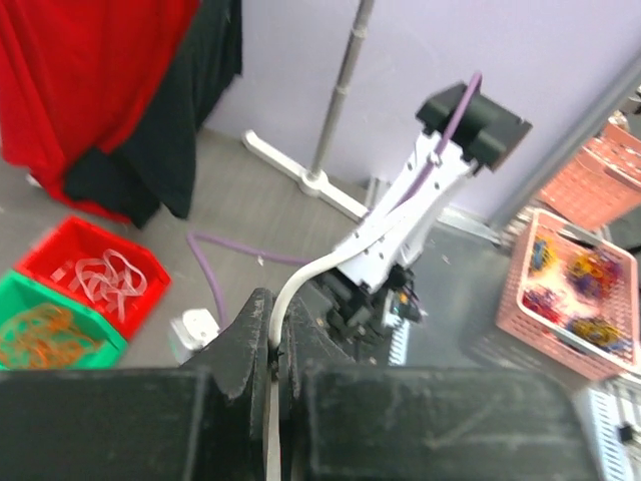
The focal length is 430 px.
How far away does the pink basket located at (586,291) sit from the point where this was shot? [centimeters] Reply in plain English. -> Its depth is about 92.0 centimeters.
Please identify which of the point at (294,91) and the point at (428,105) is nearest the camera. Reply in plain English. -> The closer one is the point at (428,105).
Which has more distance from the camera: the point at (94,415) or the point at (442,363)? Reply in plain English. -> the point at (442,363)
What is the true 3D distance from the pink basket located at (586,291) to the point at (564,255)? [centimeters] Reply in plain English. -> Straight line: 8.2 centimeters.
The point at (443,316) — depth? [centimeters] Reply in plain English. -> The camera is 81.1 centimeters from the point at (443,316).
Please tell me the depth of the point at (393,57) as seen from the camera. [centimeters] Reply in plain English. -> Maybe 79.8 centimeters.
